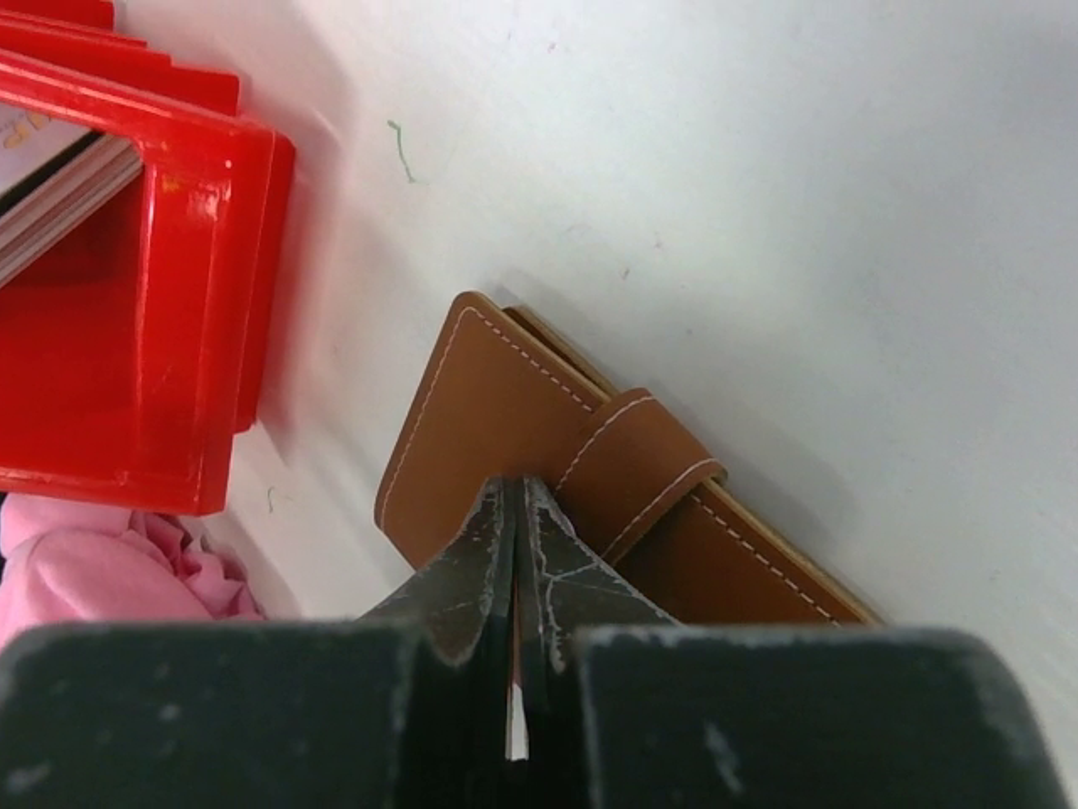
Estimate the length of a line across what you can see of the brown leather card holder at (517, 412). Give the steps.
Physical span ≈ 9.4 cm
Opposite edges: (410, 413), (834, 581)
Span in the image = √((834 - 410)² + (581 - 413)²) = 456 px
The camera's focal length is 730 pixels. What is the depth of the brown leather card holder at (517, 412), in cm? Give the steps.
Distance = focal length · physical span / span in the image = 730 · 9.4 / 456 = 15.0 cm
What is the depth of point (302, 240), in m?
0.202
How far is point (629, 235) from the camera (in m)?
0.135
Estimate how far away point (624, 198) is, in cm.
13.4
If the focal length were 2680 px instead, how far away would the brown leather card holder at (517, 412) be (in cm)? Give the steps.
Distance = focal length · physical span / span in the image = 2680 · 9.4 / 456 = 55.2 cm
